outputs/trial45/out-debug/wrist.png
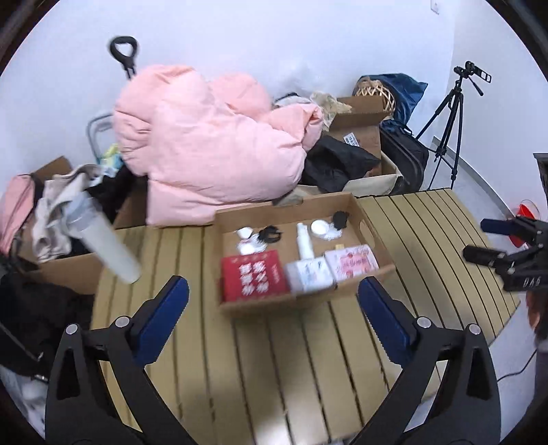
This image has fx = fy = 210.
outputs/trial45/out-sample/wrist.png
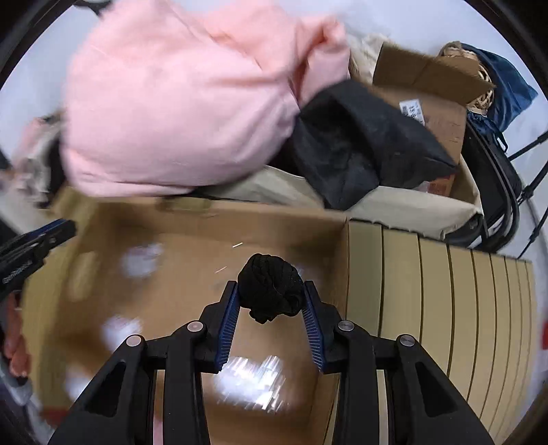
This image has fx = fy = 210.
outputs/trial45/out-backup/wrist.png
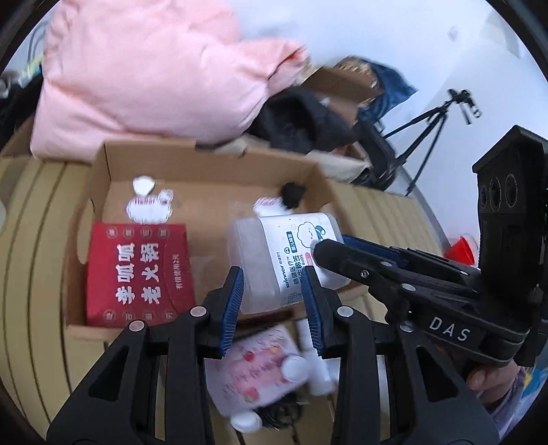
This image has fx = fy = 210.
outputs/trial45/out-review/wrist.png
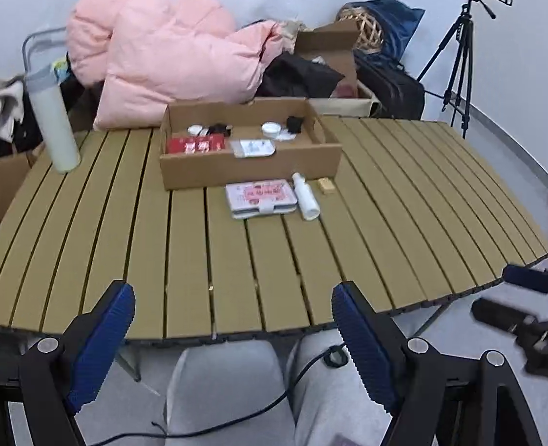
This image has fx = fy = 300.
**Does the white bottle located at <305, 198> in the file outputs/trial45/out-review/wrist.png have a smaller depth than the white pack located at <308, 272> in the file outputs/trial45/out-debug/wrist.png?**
nope

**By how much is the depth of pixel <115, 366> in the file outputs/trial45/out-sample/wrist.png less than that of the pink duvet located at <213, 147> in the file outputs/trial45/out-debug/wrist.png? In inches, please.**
13.5

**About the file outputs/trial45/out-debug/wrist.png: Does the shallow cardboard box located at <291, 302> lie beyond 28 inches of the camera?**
nope

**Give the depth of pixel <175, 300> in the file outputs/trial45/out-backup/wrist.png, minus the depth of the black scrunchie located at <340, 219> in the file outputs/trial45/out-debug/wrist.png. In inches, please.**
-11.8

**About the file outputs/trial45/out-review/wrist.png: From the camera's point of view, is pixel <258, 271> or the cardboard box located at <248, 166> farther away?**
cardboard box located at <248, 166>

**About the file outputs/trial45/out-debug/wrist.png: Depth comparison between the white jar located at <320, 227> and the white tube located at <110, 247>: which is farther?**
white jar

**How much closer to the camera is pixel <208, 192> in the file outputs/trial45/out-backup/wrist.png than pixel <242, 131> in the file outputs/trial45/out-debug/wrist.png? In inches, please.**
5.6

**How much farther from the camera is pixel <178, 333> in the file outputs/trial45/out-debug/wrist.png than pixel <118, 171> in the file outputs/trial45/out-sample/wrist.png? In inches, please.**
4.6

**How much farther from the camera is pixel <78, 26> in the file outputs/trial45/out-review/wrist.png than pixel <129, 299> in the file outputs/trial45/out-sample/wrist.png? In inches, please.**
13.0

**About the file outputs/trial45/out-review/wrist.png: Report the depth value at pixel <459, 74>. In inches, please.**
43.6

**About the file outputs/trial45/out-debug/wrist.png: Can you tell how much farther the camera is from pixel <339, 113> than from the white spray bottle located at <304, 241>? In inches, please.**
3.5

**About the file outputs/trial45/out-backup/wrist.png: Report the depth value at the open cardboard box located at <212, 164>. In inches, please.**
10.3

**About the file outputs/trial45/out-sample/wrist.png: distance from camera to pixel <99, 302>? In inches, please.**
8.0

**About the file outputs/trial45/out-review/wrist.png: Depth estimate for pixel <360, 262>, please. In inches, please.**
16.4

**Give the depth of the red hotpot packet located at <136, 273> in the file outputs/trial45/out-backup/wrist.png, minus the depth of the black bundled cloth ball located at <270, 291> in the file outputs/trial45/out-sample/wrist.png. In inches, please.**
2.0

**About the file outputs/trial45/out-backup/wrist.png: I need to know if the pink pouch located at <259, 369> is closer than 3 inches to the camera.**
nope

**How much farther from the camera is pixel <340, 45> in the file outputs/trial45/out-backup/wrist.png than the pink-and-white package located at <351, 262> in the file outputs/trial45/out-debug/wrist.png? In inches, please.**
8.1

